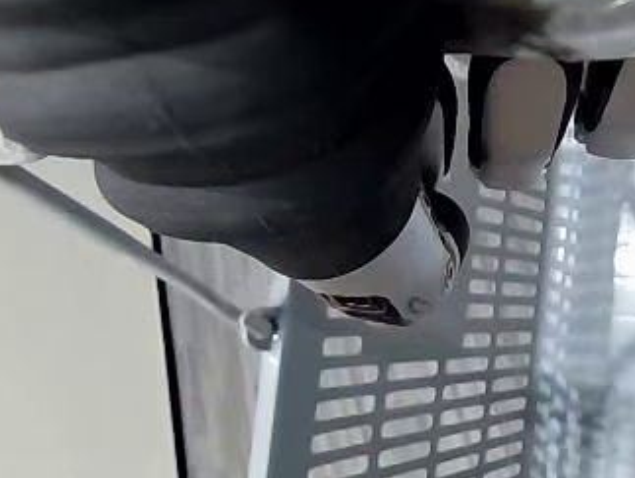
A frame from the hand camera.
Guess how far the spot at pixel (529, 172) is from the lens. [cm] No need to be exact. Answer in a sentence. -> The range from the camera to the spot at pixel (529, 172) is 10cm.
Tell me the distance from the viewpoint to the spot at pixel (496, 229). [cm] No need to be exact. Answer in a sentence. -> Looking through the camera, the spot at pixel (496, 229) is about 32cm away.
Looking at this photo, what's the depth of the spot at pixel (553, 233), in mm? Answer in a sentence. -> From where the picture was taken, the spot at pixel (553, 233) is about 339mm away.
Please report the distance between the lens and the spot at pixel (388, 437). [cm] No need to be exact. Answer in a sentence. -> The spot at pixel (388, 437) lies at roughly 30cm from the camera.
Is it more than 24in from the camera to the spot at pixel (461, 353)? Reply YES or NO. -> NO
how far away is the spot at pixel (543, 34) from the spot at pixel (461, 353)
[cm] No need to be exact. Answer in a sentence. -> Measured point to point, the spot at pixel (461, 353) and the spot at pixel (543, 34) are 27cm apart.
